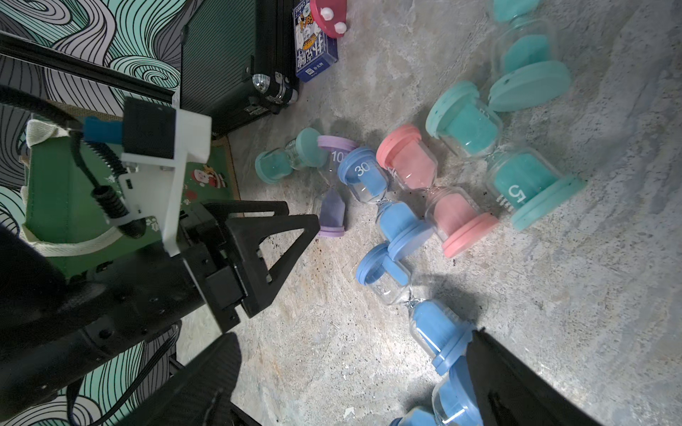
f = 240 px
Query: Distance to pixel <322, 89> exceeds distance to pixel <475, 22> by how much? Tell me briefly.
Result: Estimated 0.113 m.
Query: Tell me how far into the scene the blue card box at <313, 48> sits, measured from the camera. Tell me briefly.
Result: It's about 0.300 m away.
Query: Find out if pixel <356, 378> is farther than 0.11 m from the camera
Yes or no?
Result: yes
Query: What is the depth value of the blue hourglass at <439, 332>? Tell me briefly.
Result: About 0.184 m from the camera.
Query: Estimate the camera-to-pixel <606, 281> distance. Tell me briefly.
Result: The depth is 0.152 m.
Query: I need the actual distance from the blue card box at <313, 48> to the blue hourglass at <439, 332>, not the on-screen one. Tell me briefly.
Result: approx 0.321 m
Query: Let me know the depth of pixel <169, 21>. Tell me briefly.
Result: Looks like 0.538 m.
